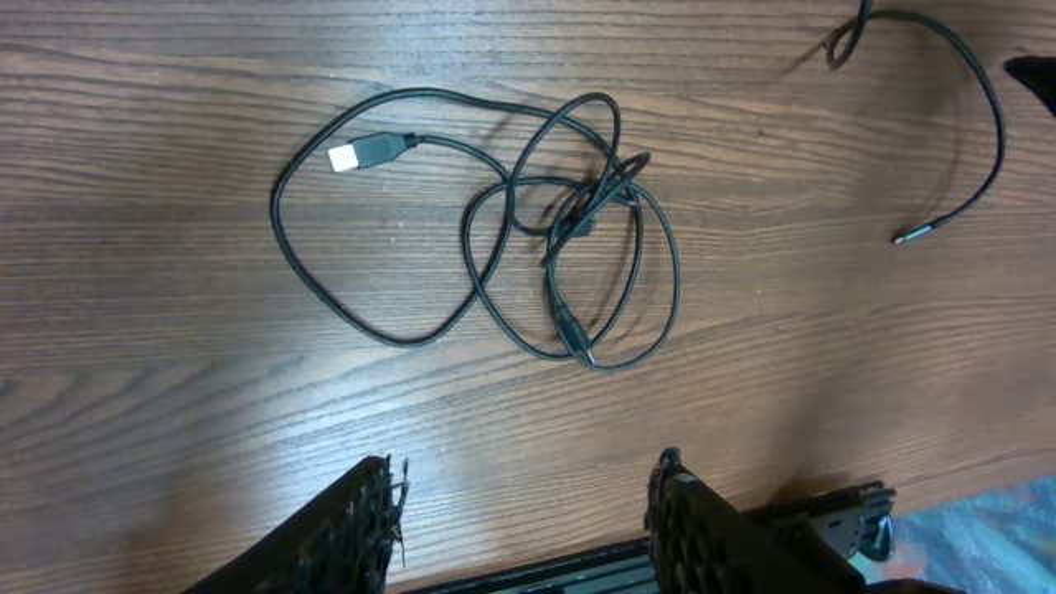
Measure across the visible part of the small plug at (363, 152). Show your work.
Actual size ≈ 4.8 cm
Edge pixels: (330, 161), (415, 139)
Apparent size = sqrt((415 - 330)^2 + (161 - 139)^2) = 88 px
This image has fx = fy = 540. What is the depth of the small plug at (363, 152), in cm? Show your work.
Distance = focal length * actual size / apparent size = 540 * 4.8 / 88 = 29.5 cm
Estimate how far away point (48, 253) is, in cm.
26.6
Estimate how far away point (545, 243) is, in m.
0.355
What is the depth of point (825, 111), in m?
0.398
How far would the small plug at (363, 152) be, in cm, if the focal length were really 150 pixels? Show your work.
Distance = focal length * actual size / apparent size = 150 * 4.8 / 88 = 8.2 cm
